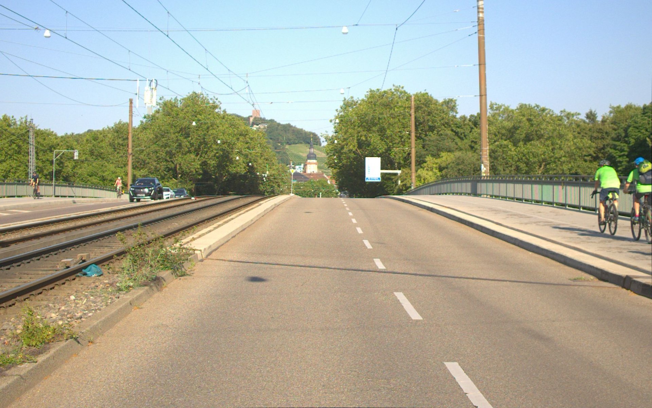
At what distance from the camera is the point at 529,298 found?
1519 cm

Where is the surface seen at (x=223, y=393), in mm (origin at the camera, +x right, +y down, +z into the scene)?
(-734, 1406, 8492)

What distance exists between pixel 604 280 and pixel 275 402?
10866mm

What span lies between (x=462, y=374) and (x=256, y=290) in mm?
6933

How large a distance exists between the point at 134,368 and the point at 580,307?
6.67m

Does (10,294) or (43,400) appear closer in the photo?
(43,400)

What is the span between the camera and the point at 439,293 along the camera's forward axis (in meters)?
15.7

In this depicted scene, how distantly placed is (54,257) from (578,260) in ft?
31.1

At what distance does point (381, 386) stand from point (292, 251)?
14663mm

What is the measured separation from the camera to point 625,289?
16.4 meters

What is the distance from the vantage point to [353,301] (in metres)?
14.7

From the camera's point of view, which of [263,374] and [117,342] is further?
[117,342]

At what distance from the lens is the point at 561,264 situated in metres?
20.8

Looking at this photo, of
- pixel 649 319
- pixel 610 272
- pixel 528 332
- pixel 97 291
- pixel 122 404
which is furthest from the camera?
pixel 610 272

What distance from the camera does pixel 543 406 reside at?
8102mm

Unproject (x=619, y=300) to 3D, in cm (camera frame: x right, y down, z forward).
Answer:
(384, 129, 1513)

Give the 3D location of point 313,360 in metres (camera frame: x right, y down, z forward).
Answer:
(-0.09, 1.37, 10.03)

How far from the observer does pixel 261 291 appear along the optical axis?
15938mm

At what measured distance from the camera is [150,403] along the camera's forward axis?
8112 millimetres

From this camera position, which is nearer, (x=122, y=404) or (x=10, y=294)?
(x=122, y=404)

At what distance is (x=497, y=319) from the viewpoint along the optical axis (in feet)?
42.7

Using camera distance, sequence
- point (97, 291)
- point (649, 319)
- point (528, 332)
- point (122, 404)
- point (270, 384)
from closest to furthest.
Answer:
point (122, 404) < point (270, 384) < point (528, 332) < point (649, 319) < point (97, 291)

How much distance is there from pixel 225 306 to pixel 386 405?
19.9ft
